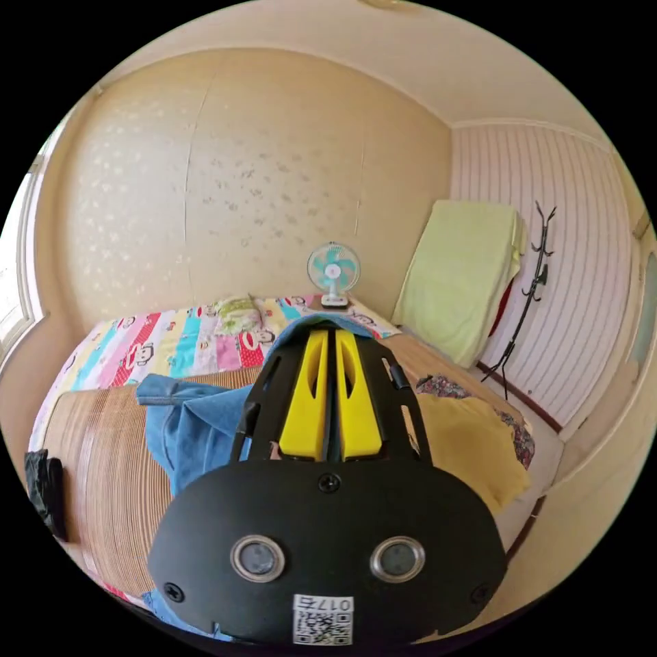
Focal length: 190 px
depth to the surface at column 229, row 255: 37.8 inches
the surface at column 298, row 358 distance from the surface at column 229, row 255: 44.5 inches
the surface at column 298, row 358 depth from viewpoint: 3.7 inches
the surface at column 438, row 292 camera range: 48.8 inches
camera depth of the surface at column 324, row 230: 42.8 inches
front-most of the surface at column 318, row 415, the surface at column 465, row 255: the surface at column 318, row 415
